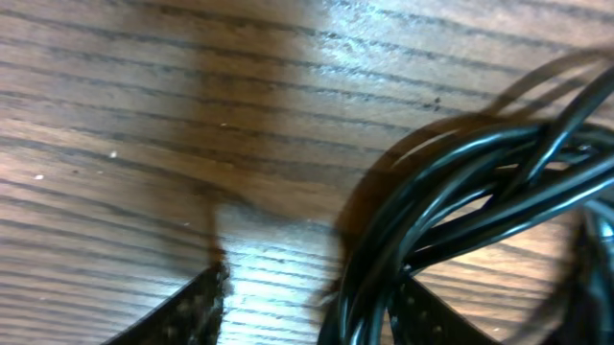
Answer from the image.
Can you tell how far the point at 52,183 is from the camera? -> 80 mm
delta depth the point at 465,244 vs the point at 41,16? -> 22 mm
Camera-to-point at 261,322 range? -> 104 mm
